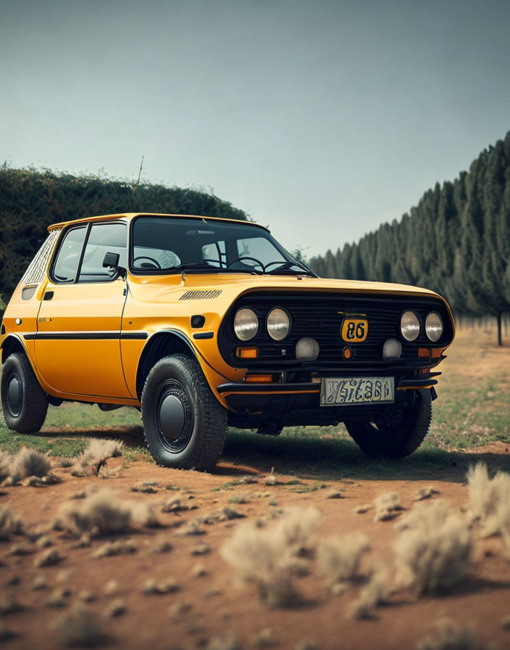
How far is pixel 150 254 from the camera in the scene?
6605mm

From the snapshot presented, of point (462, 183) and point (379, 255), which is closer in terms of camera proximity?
point (462, 183)

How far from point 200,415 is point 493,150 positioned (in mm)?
36727

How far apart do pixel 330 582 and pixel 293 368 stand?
99.8 inches

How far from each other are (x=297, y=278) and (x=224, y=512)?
8.46 ft

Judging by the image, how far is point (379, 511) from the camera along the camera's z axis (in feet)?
12.9

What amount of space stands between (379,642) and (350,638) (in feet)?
0.32

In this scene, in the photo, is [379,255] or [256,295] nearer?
[256,295]

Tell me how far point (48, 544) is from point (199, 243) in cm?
390

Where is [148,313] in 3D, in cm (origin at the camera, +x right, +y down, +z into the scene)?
(-85, -9, 588)

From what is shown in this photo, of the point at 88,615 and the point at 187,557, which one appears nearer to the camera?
the point at 88,615

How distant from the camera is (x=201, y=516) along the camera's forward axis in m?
3.94

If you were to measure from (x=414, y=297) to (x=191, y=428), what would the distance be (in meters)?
2.10

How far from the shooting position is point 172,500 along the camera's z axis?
4.18 metres

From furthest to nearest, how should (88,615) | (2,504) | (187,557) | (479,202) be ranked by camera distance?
1. (479,202)
2. (2,504)
3. (187,557)
4. (88,615)

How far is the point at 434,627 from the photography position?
2514 millimetres

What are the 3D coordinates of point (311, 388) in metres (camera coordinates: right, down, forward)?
(0.41, 0.46, 5.35)

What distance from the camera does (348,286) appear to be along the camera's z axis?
18.5ft

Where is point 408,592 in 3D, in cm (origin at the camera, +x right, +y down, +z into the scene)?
(59, 103, 285)

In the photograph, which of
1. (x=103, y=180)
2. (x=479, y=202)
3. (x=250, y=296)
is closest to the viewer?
(x=250, y=296)

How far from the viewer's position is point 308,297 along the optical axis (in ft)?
17.7

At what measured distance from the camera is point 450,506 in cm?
411

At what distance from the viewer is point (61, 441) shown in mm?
7348
